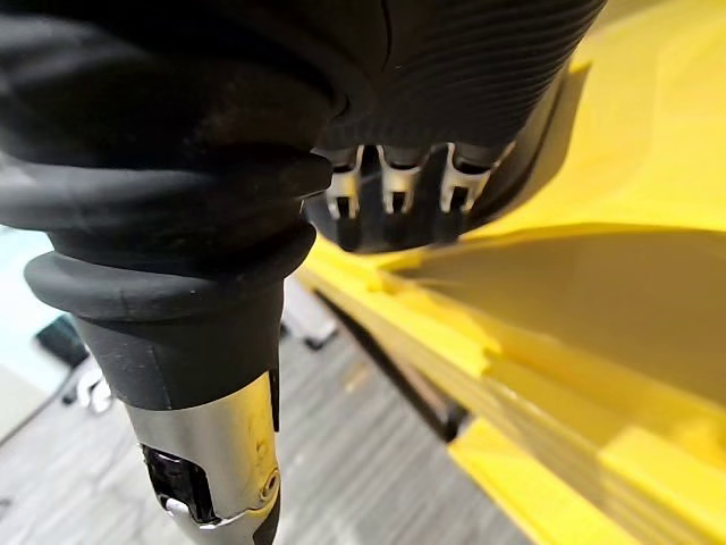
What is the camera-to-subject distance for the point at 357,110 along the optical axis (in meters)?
0.07

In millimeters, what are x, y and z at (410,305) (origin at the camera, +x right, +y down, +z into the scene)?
(28, 10, 183)

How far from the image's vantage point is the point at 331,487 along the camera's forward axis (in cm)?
96.0

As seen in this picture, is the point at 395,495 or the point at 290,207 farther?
the point at 395,495

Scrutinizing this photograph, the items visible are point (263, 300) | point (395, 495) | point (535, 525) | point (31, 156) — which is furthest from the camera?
point (395, 495)

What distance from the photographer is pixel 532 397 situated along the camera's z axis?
11.4 centimetres

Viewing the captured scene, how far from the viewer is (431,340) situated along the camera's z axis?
159 mm

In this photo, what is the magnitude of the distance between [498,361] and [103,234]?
128 mm

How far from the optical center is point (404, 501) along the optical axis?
0.83 meters

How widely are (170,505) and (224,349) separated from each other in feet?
0.15

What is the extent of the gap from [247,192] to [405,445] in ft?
3.30

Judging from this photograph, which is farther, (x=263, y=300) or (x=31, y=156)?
(x=263, y=300)

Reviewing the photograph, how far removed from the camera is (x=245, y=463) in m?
0.08

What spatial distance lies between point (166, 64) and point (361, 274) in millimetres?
195

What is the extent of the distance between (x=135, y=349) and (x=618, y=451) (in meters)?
0.12

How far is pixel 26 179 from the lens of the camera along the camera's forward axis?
0.139ft

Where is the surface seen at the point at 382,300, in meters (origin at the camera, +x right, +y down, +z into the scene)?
(0.015, 0.008, 0.200)

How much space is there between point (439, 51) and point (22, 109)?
0.199 feet

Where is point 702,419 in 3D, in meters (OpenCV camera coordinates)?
(0.088, 0.034, 0.087)

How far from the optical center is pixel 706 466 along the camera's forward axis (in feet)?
0.26

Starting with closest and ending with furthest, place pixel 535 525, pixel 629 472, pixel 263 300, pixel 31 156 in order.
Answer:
pixel 31 156
pixel 263 300
pixel 629 472
pixel 535 525

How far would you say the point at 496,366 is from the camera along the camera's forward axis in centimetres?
13.1

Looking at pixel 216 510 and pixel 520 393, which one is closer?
pixel 216 510
